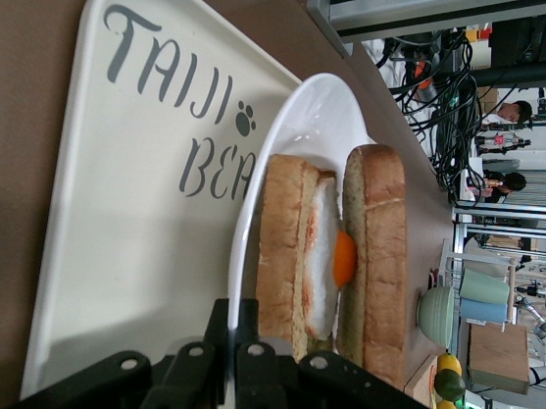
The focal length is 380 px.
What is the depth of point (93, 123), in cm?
13.6
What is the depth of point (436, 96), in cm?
64.4
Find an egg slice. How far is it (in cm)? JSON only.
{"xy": [320, 288], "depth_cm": 17.9}
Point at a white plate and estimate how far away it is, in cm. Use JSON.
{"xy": [318, 127], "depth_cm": 22.2}
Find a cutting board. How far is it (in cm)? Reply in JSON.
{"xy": [418, 388], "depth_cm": 69.0}
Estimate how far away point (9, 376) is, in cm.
11.6
